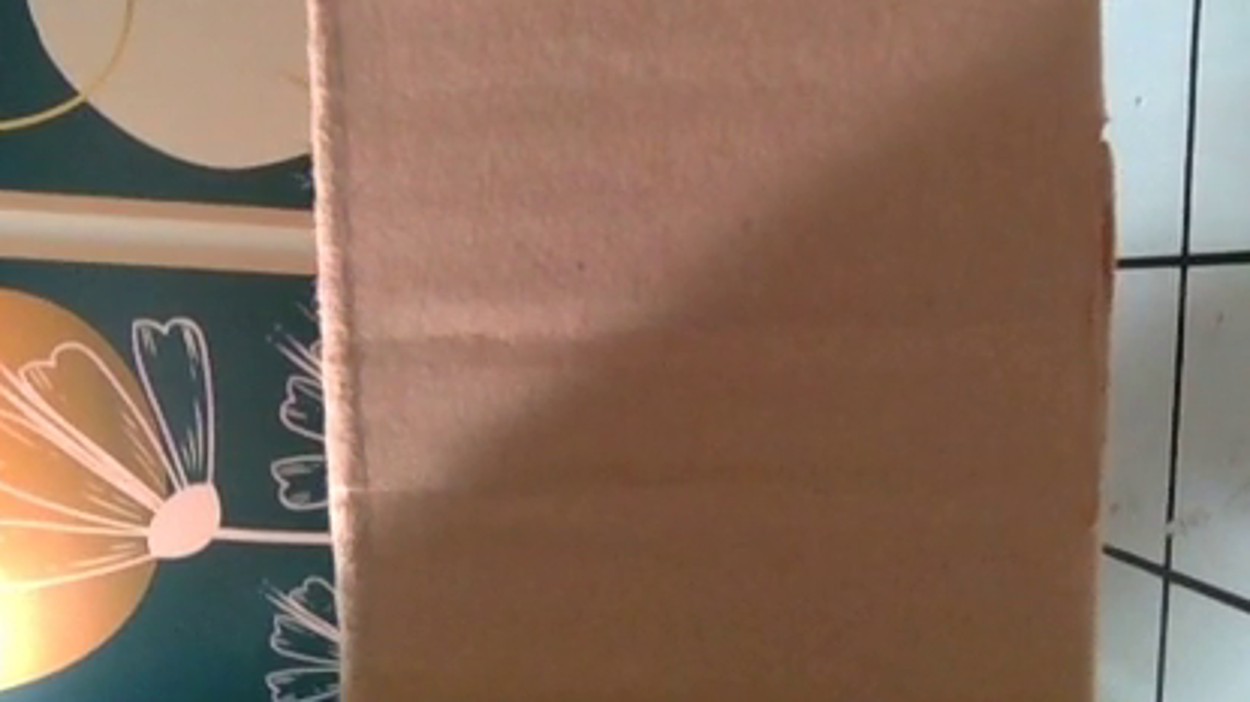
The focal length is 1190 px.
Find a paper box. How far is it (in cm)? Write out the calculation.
Position in the image: (712, 122)
Edges: (328, 422), (1099, 396)
Apparent size = √((1099 - 328)² + (422 - 396)²) = 771 px
Physical size ≈ 4.1 cm
Depth = focal length · physical size / apparent size = 1190 · 4.1 / 771 = 6.3 cm
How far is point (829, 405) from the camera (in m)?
0.063
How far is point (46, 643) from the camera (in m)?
0.780
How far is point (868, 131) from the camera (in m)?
0.063
